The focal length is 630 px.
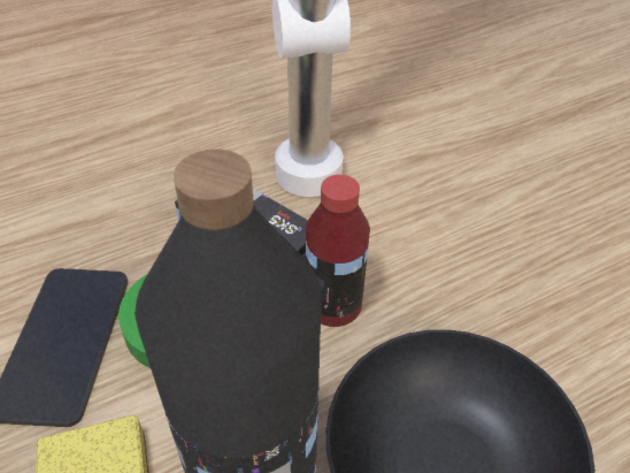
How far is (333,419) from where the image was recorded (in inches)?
18.21

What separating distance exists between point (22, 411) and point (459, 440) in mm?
346

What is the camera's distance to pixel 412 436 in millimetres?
500

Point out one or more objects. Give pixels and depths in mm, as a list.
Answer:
- bowl (456, 433): 502 mm
- bottle (338, 250): 502 mm
- phone (59, 350): 547 mm

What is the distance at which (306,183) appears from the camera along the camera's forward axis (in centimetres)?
67.6

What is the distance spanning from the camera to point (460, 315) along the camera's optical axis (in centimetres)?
58.7

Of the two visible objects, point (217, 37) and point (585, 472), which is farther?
point (217, 37)

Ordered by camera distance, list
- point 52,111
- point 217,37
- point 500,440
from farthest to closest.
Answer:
1. point 217,37
2. point 52,111
3. point 500,440

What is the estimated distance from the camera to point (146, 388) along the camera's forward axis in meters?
0.532

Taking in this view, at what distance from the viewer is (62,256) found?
2.073 ft

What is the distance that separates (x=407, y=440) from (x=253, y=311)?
281 mm

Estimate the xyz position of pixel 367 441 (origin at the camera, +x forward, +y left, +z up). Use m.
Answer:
(0.487, -0.040, -0.158)

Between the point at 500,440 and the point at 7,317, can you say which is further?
the point at 7,317

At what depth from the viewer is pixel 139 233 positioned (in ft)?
2.148

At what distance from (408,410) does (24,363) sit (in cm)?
32.2

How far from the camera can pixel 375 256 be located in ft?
2.090

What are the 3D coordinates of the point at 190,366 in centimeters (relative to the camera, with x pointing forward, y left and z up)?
(27.5, 5.4, -5.6)

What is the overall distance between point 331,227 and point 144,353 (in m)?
0.190
